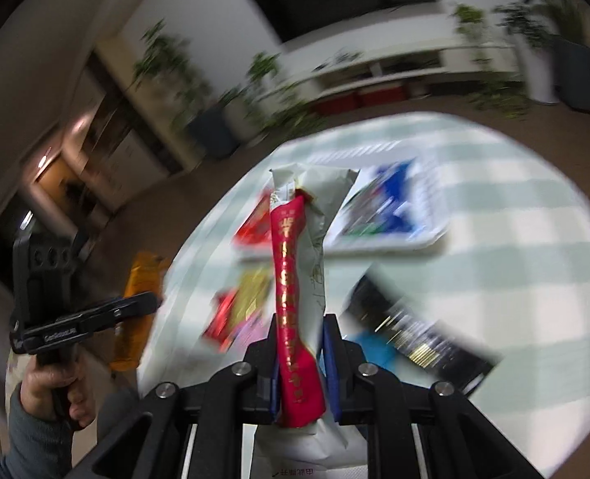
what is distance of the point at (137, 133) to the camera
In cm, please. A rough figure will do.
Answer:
Close to 262 centimeters.
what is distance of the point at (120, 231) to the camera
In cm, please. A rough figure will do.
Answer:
Close to 305 centimeters.
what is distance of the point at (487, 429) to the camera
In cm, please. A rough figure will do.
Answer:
Close to 4 centimeters.
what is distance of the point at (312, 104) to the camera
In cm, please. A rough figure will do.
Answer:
Close to 186 centimeters.
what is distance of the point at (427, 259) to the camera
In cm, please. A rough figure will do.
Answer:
Close to 23 centimeters.
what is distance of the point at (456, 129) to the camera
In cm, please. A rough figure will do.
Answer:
Close to 35 centimeters.
